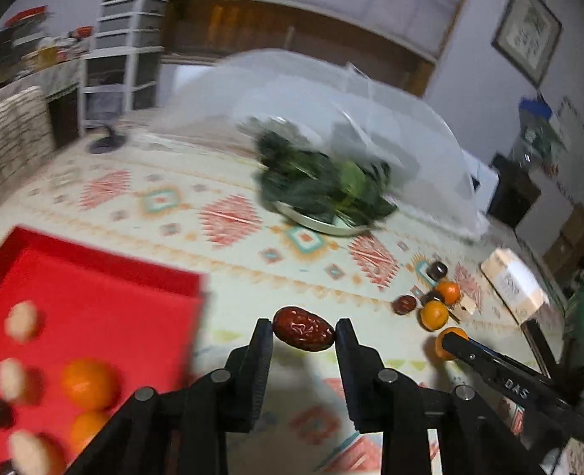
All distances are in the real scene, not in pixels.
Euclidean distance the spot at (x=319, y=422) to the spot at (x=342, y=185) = 10.4 inches
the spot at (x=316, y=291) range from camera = 9.8 inches
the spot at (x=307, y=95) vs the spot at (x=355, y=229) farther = the spot at (x=307, y=95)
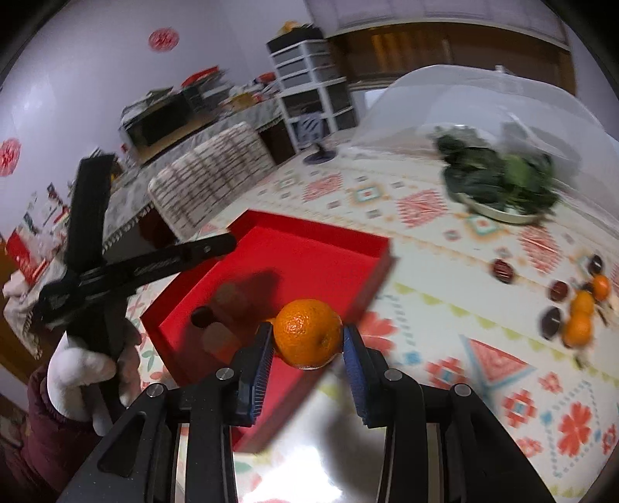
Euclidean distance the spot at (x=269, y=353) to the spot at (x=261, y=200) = 15.3 inches
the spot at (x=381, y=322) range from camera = 8.1 inches
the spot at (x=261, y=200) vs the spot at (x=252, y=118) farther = the spot at (x=252, y=118)
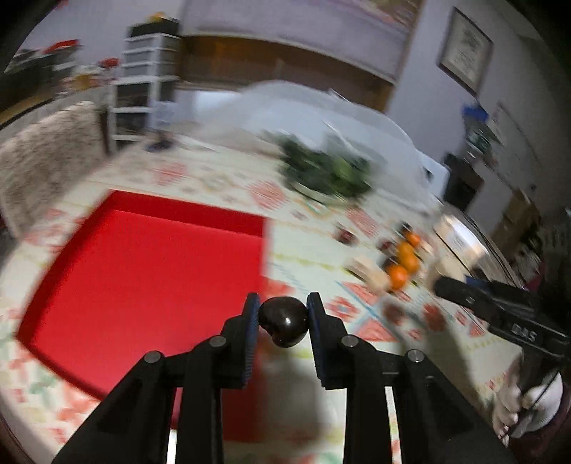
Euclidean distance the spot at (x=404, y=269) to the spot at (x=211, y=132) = 19.2 inches
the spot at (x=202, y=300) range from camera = 7.7 inches
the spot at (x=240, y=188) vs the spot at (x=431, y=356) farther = the spot at (x=240, y=188)
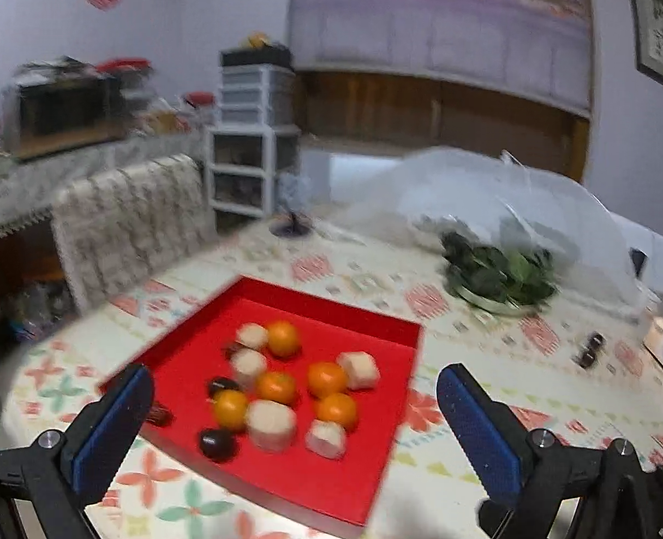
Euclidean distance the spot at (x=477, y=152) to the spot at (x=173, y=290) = 60.1 inches
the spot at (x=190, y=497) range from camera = 7.2 inches
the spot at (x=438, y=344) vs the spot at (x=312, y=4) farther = the spot at (x=312, y=4)
